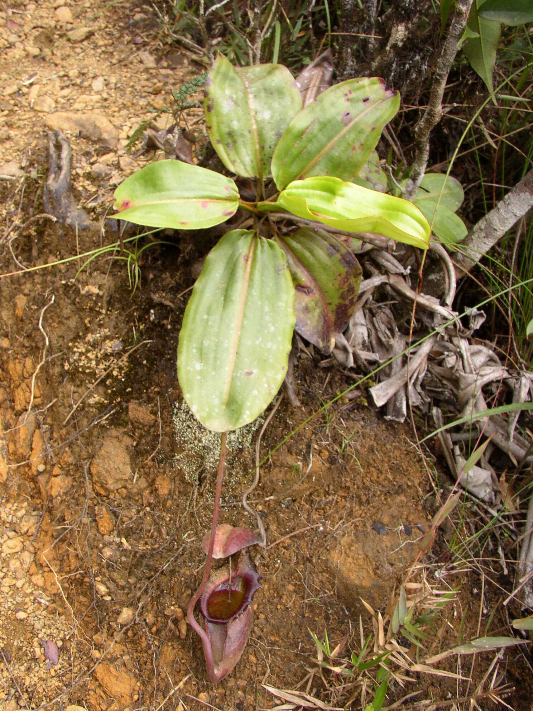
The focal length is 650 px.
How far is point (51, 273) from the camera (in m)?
0.715
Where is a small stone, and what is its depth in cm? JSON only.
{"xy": [85, 126], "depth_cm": 78.7}
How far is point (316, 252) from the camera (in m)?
0.655
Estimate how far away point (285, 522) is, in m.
0.671
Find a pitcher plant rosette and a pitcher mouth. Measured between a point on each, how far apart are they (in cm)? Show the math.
Pitcher plant rosette: pixel (268, 268), depth ≈ 61.8 cm
Pitcher mouth: pixel (229, 591), depth ≈ 63.2 cm
Difference across the image ≈ 31.6 cm
Depth difference = 63.2 - 61.8 = 1.4 cm
Straight-line distance = sqrt(difference across the image^2 + depth difference^2) = sqrt(31.6^2 + 1.4^2) = 31.6 cm
